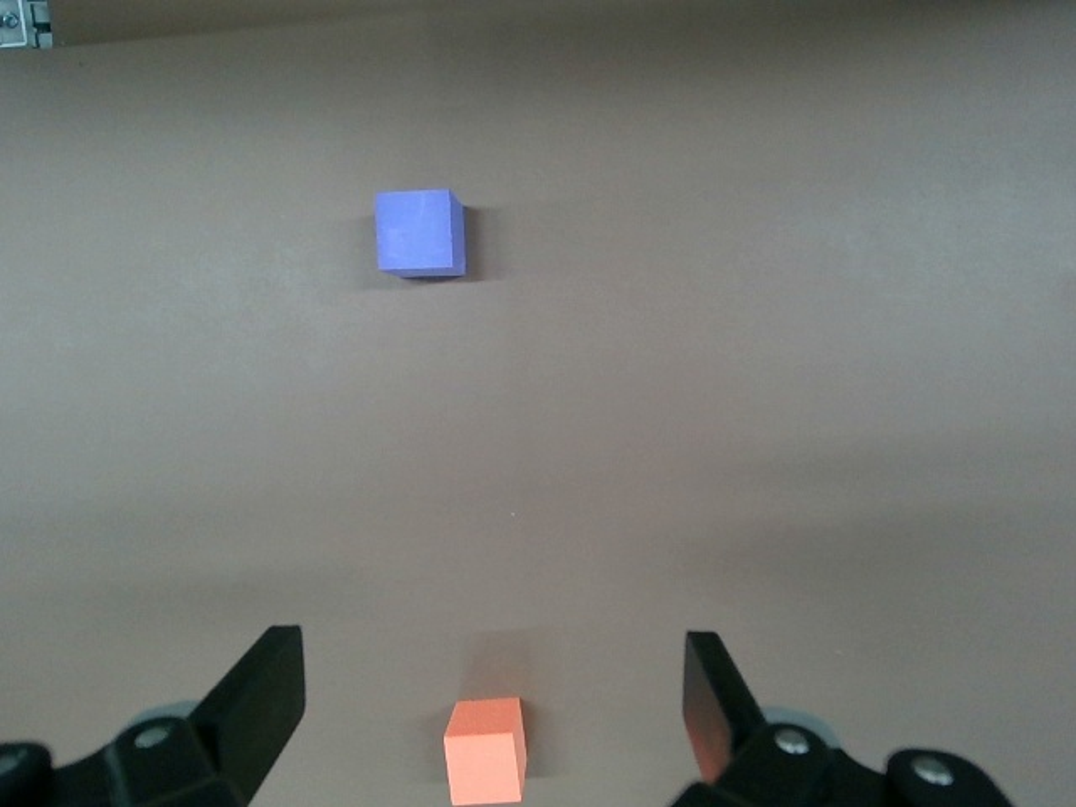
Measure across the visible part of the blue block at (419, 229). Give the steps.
Actual span ≈ 6.6 cm
Edge pixels: (418, 190), (422, 277)
Span in the image = √((422 - 418)² + (277 - 190)²) = 87 px
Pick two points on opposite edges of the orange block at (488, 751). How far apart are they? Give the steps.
Actual span ≈ 6.8 cm
Edge pixels: (446, 754), (525, 749)
Span in the image = √((525 - 446)² + (754 - 749)²) = 79 px
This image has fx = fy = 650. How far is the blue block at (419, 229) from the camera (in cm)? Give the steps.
Distance = focal length × actual span / span in the image = 650 × 6.6 / 87 = 49.3 cm
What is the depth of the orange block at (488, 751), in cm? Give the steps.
Distance = focal length × actual span / span in the image = 650 × 6.8 / 79 = 55.9 cm
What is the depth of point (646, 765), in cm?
60.5
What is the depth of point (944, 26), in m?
0.528
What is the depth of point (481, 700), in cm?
60.6
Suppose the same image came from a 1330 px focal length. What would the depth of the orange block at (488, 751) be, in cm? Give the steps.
Distance = focal length × actual span / span in the image = 1330 × 6.8 / 79 = 114.5 cm
